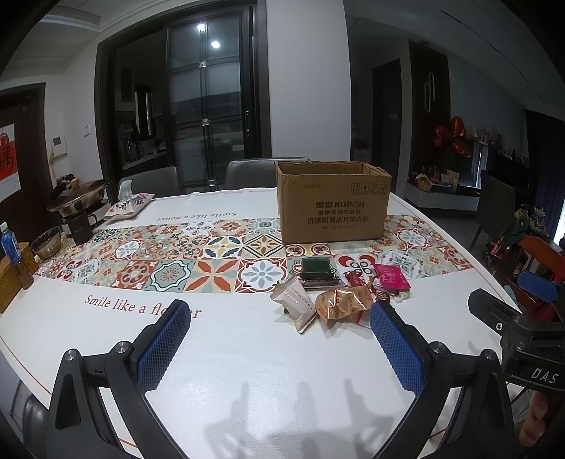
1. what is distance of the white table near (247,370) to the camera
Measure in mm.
224 mm
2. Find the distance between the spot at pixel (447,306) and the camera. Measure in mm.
275 mm
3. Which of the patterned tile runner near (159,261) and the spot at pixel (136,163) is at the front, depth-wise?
the patterned tile runner near (159,261)
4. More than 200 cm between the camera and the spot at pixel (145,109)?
yes
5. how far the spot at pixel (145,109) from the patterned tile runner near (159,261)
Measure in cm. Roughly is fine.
398 cm
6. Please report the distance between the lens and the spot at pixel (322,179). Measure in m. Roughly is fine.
0.39 m
